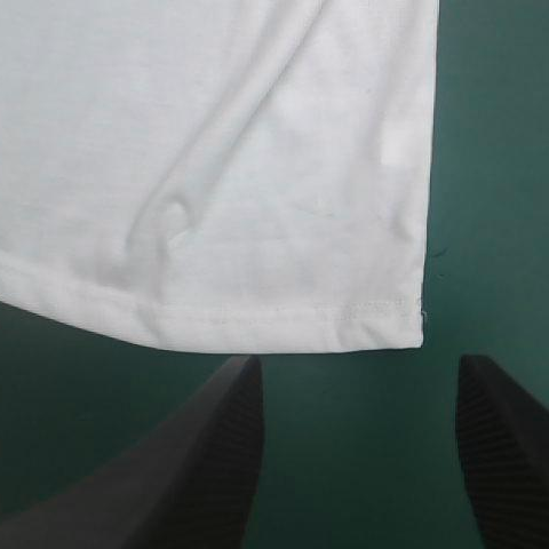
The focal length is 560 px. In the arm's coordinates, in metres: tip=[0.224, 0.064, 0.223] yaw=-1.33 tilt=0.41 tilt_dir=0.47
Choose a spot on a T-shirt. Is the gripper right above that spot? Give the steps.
T-shirt: pixel (214, 149)
Going straight down, the gripper lands at: (379, 329)
Offset right in the image ~ -0.080 m
Offset up in the image ~ 0.082 m
Image right, in the arm's axes = (cos(yaw), sin(yaw)) = (cos(-1.33), sin(-1.33)) = (0.238, -0.971)
Image up, in the arm's axes = (-sin(yaw), cos(yaw)) = (0.971, 0.238)
Move = offset right * image right + offset up * image up = -0.080 * (0.238, -0.971) + 0.082 * (0.971, 0.238) = (0.061, 0.097) m
Target = tip + move = (0.224, 0.064) + (0.061, 0.097) = (0.285, 0.161) m
Length of the move = sqrt(0.061**2 + 0.097**2) = 0.115 m
Lined up (within 0.02 m)? 0.115 >= 0.02, so no
